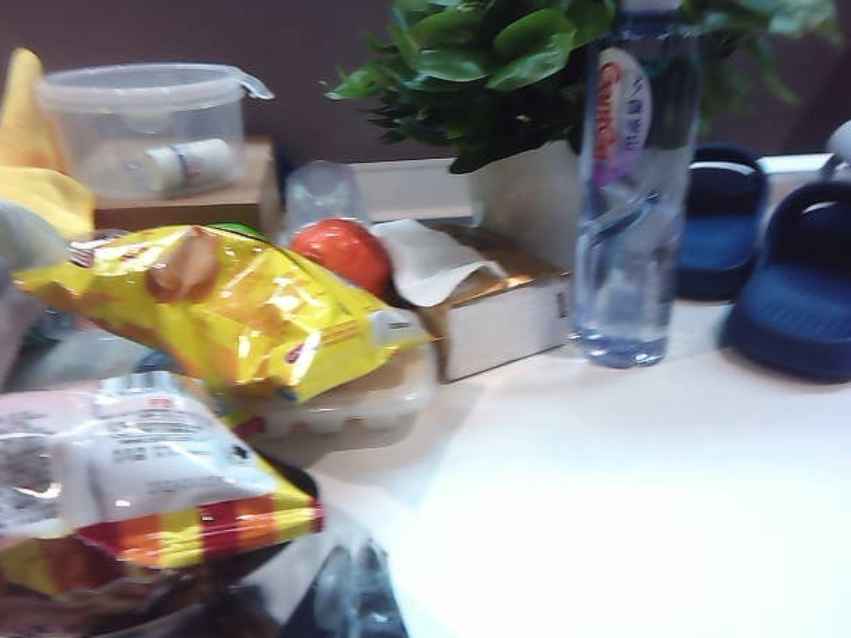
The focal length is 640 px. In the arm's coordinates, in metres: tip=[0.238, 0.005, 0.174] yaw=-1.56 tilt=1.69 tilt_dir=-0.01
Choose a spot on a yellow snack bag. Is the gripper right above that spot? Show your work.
Yellow snack bag: at (233, 304)
Spot straight below the gripper: below the image
Error right in the image ~ -0.091 m
Error up in the image ~ 0.224 m
Image right, in the arm's axes = (cos(yaw), sin(yaw)) = (cos(-1.56), sin(-1.56)) = (0.011, -1.000)
Image up, in the arm's axes = (-sin(yaw), cos(yaw)) = (1.000, 0.011)
Move = error right * image right + error up * image up = -0.091 * (0.011, -1.000) + 0.224 * (1.000, 0.011) = (0.223, 0.093) m
Target = tip + move = (0.238, 0.005) + (0.223, 0.093) = (0.461, 0.098) m
Length of the move = sqrt(0.223**2 + 0.093**2) = 0.242 m
Lined up (within 0.02 m)? 0.242 >= 0.02, so no
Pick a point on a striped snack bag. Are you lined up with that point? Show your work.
Striped snack bag: at (120, 500)
Spot straight below the gripper: below the image
Error right in the image ~ -0.084 m
Error up in the image ~ 0.077 m
Image right, in the arm's axes = (cos(yaw), sin(yaw)) = (cos(-1.56), sin(-1.56)) = (0.011, -1.000)
Image up, in the arm's axes = (-sin(yaw), cos(yaw)) = (1.000, 0.011)
Move = error right * image right + error up * image up = -0.084 * (0.011, -1.000) + 0.077 * (1.000, 0.011) = (0.076, 0.085) m
Target = tip + move = (0.238, 0.005) + (0.076, 0.085) = (0.314, 0.090) m
Length of the move = sqrt(0.076**2 + 0.085**2) = 0.114 m
Lined up (within 0.02 m)? 0.114 >= 0.02, so no
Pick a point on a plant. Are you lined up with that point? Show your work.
Plant: at (499, 44)
Spot straight below the gripper: below the image
Error right in the image ~ 0.061 m
Error up in the image ~ 0.317 m
Image right, in the arm's axes = (cos(yaw), sin(yaw)) = (cos(-1.56), sin(-1.56)) = (0.011, -1.000)
Image up, in the arm's axes = (-sin(yaw), cos(yaw)) = (1.000, 0.011)
Move = error right * image right + error up * image up = 0.061 * (0.011, -1.000) + 0.317 * (1.000, 0.011) = (0.318, -0.058) m
Target = tip + move = (0.238, 0.005) + (0.318, -0.058) = (0.556, -0.053) m
Length of the move = sqrt(0.318**2 + (-0.058)**2) = 0.323 m
Lined up (within 0.02 m)? 0.323 >= 0.02, so no
